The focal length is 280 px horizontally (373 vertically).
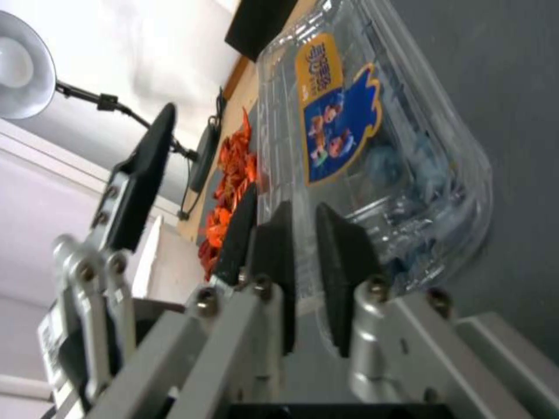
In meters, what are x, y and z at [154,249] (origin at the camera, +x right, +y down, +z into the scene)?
(-0.179, 0.039, 0.397)

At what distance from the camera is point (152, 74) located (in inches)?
30.21

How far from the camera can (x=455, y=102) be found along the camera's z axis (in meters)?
0.16

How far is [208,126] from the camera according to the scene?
72.3 cm

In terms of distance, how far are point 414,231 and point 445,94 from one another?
6.8cm

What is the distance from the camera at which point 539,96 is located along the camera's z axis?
0.411 feet

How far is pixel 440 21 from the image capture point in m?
0.18

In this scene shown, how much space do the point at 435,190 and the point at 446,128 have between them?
0.094ft

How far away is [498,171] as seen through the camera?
0.13 meters

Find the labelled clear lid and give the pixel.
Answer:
(338, 117)

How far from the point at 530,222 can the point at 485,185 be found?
2.0 cm

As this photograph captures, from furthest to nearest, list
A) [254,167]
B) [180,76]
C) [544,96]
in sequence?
[180,76] > [254,167] > [544,96]

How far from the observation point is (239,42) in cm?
52.3

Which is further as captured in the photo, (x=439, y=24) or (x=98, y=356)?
(x=439, y=24)

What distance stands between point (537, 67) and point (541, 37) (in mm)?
12

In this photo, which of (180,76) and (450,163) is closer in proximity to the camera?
(450,163)

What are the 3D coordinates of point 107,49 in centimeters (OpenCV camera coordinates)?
(-44.6, -31.6, 72.0)

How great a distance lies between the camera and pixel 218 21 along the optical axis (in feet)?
2.11
